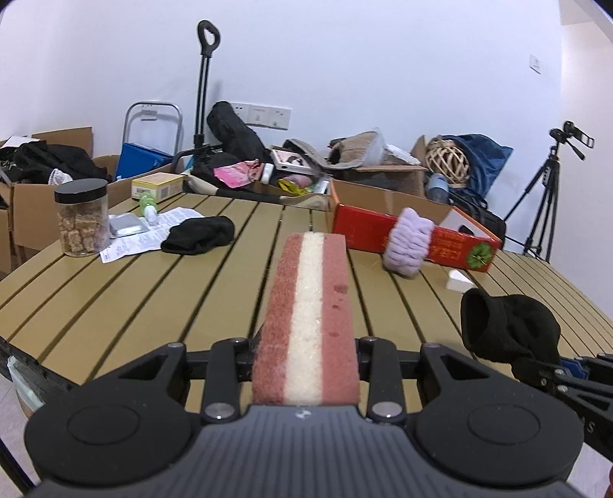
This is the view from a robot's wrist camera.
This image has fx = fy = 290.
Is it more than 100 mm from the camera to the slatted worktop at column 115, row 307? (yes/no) yes
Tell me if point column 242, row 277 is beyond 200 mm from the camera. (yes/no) yes
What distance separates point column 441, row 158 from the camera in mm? 984 mm
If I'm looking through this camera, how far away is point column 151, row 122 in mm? 1052 mm
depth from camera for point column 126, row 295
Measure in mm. 267 mm
